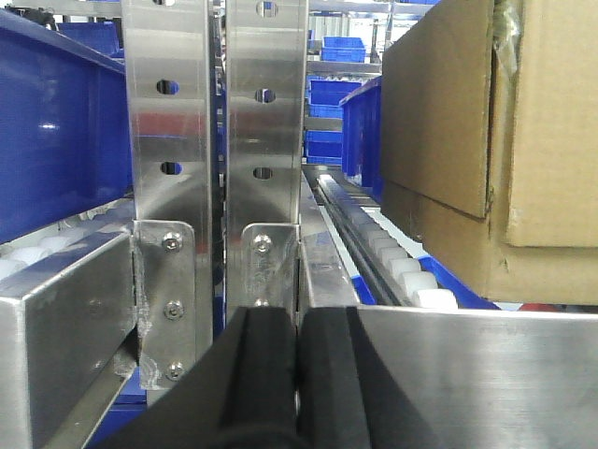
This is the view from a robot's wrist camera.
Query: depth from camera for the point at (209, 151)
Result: approx. 11.2 inches
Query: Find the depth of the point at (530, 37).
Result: approx. 9.5 inches
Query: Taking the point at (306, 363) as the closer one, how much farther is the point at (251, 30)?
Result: approx. 7.0 inches
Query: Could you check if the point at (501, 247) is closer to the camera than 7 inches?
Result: no
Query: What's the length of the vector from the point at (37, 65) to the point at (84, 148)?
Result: approx. 4.4 inches
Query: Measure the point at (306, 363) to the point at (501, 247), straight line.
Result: approx. 8.6 inches
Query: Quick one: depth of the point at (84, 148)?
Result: approx. 18.9 inches
